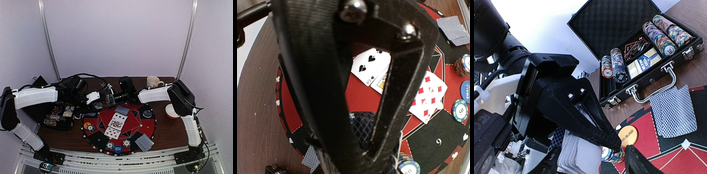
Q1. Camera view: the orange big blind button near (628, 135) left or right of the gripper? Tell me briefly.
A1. I'm going with right.

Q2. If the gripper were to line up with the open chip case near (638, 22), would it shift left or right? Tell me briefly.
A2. Right for the open chip case near (638, 22).

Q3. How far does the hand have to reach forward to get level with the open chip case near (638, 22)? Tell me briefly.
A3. About 0.361 metres.

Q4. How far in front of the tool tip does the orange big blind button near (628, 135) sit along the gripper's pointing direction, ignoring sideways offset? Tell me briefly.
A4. Close to 0.107 metres.

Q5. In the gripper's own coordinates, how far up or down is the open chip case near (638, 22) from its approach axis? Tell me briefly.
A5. About 0.145 metres up.

